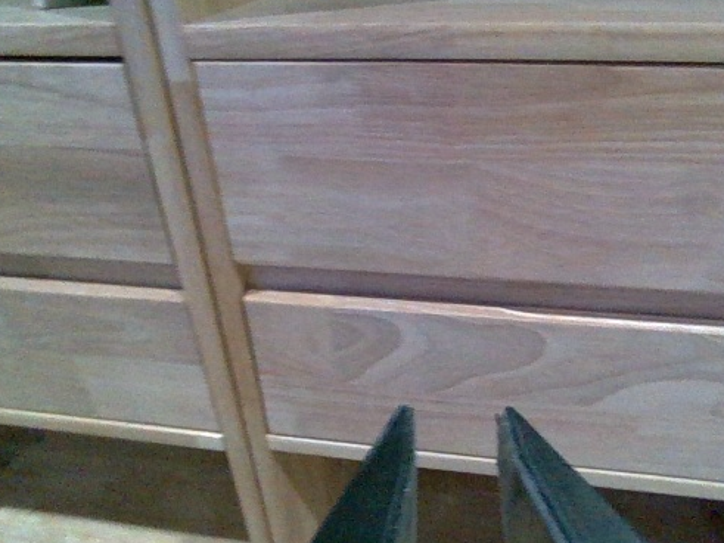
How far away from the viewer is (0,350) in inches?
19.94

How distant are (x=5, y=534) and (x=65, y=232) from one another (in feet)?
2.17

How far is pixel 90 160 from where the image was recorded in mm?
389

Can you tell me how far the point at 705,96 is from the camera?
0.28 metres

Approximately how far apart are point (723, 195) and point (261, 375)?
0.33m

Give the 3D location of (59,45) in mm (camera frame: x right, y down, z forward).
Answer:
(-173, -130, 354)

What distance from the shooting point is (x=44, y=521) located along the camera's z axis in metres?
0.87

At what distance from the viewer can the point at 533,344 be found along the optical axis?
38.2cm

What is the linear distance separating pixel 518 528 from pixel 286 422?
0.41m

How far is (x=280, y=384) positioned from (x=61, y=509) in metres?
0.63

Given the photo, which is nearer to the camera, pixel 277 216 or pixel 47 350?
pixel 277 216

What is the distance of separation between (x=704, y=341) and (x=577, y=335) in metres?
0.08

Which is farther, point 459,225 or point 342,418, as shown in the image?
point 342,418

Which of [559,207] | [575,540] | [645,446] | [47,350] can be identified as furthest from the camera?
[47,350]

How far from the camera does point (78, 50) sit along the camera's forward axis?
0.35 meters

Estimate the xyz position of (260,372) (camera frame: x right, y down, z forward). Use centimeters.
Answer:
(-7.7, 7.8, 45.5)

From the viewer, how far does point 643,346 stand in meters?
0.36

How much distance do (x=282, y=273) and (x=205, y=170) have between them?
0.281ft

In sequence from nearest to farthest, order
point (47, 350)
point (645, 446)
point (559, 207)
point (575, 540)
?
point (575, 540) < point (559, 207) < point (645, 446) < point (47, 350)

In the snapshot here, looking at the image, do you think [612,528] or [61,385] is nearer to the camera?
[612,528]

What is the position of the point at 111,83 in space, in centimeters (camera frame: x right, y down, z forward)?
(-14.6, -10.9, 35.7)

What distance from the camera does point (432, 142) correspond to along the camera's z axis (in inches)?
12.88

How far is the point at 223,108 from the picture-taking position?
1.145 ft
